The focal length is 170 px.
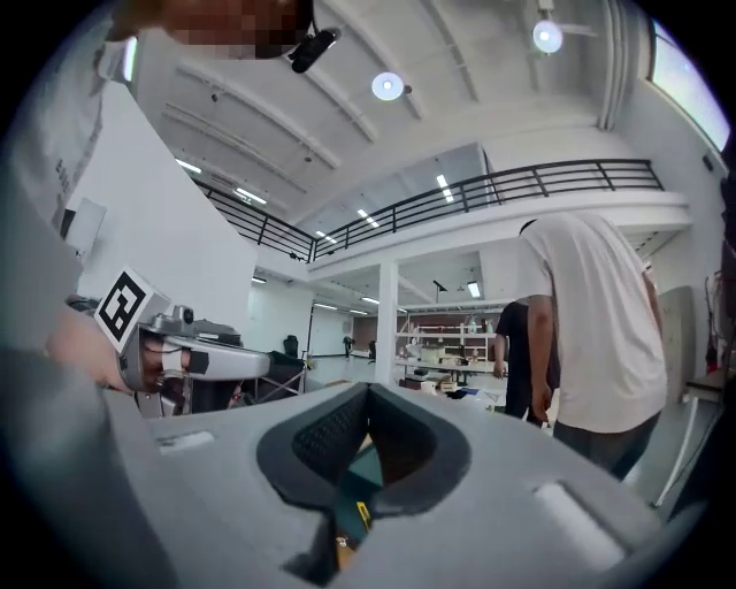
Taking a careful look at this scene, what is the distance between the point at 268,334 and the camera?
4262mm

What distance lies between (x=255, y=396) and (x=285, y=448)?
1.504 metres

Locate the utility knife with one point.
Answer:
(360, 513)

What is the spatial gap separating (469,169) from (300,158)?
185.66 inches

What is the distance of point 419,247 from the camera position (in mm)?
2481

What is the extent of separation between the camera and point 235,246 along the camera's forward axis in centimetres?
170.9

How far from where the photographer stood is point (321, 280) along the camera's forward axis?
3924 millimetres

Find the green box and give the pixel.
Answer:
(366, 468)

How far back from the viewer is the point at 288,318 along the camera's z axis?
4.761 metres

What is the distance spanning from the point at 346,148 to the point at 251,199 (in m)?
3.611

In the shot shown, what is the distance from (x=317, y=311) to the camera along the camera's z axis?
6.169 m

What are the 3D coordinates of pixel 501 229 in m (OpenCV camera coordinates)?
(1.675, -0.823, 1.824)

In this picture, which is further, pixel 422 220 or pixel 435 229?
pixel 422 220

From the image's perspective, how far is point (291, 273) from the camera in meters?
3.844

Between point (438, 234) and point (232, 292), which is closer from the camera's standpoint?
point (232, 292)

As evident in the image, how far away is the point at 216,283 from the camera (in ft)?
4.831

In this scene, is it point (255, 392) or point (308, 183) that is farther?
point (308, 183)

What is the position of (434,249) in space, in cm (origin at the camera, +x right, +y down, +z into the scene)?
(91.0, -64.2, 234.3)

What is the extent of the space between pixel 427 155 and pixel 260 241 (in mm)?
3958
